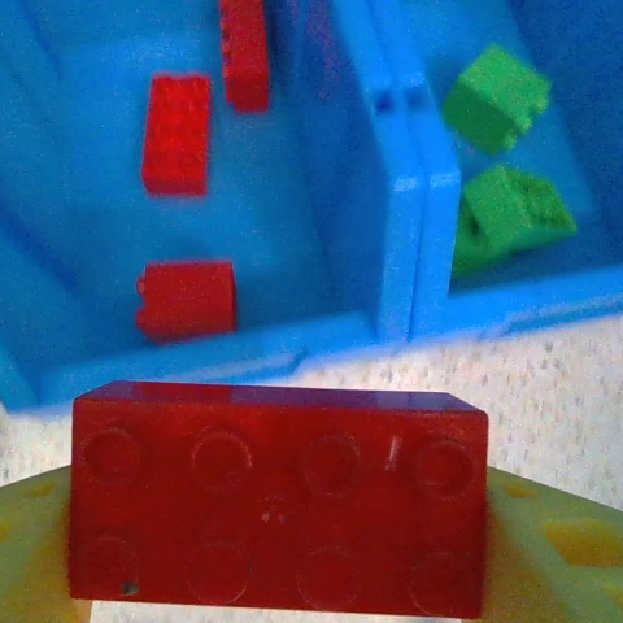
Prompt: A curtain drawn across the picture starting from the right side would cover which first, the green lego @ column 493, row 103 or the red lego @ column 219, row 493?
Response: the green lego

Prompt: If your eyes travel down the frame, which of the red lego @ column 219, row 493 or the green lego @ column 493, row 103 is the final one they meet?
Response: the red lego

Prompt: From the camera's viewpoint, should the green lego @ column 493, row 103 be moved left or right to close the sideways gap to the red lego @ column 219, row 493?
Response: left

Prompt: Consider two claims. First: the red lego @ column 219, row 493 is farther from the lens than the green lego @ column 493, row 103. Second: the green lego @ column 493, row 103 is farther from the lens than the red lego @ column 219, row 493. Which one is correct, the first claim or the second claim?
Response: the second claim

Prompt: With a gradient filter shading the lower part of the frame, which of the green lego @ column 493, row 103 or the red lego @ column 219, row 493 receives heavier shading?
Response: the red lego

